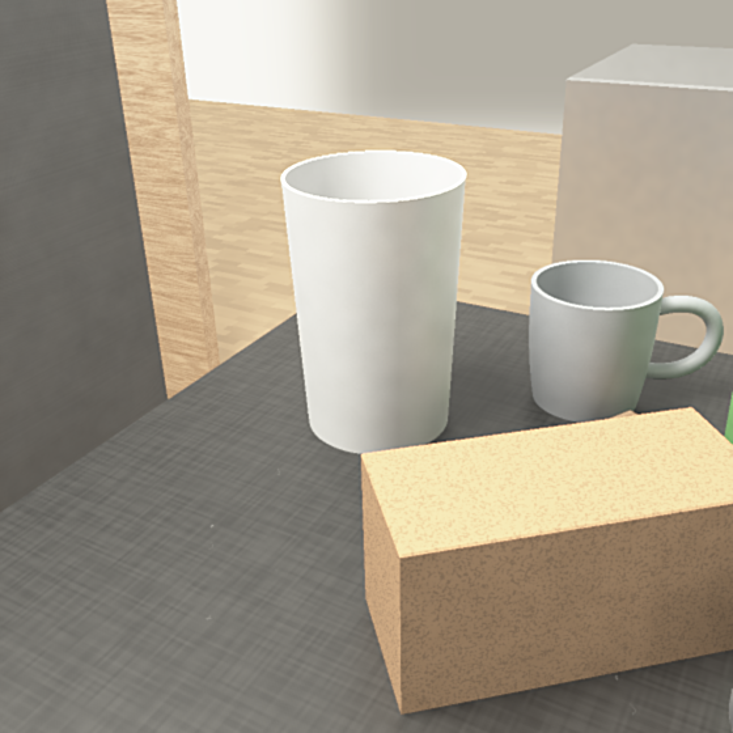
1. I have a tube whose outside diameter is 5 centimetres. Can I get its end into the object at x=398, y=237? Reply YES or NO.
YES
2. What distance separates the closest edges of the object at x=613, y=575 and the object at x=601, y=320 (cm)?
11 centimetres
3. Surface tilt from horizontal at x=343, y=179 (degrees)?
88°
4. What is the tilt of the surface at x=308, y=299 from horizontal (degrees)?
87°
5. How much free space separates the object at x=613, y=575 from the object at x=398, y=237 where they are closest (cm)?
11 centimetres
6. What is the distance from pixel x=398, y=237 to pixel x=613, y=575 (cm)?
19 centimetres
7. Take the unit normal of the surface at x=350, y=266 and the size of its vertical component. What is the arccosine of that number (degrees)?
88°
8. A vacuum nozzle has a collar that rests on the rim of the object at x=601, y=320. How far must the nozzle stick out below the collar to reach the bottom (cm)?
7 centimetres
